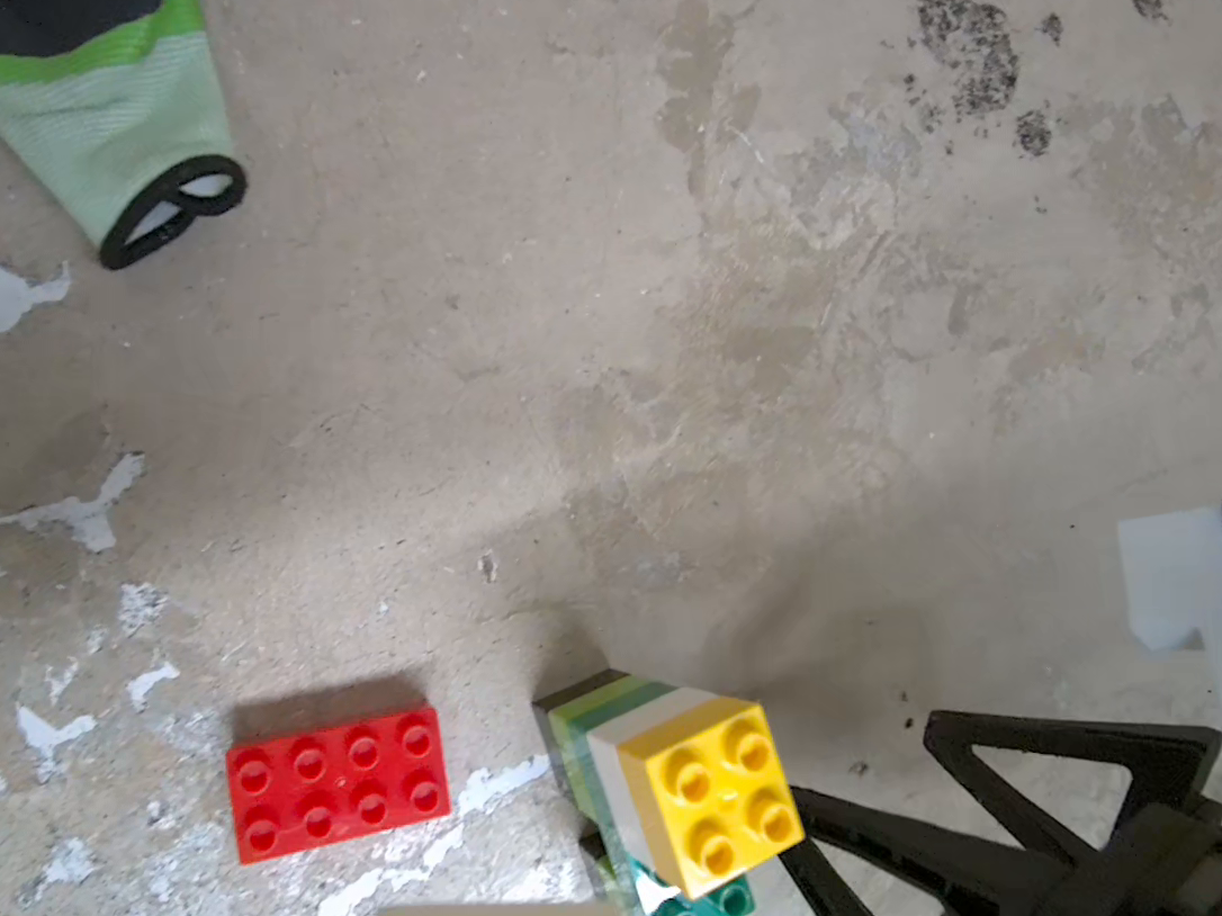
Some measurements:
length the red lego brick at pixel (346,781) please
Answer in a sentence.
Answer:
The actual length of the red lego brick at pixel (346,781) is close to 0.063 m.
